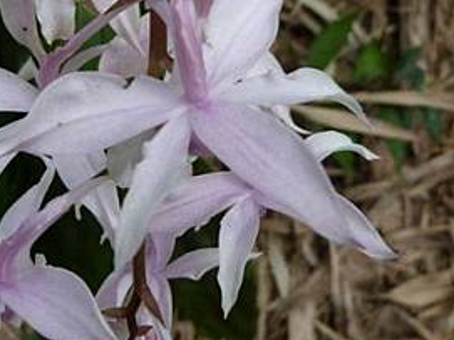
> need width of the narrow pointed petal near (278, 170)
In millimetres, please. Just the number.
9
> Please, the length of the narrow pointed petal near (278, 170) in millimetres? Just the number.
30
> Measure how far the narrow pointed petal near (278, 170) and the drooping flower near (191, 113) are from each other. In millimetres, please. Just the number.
14
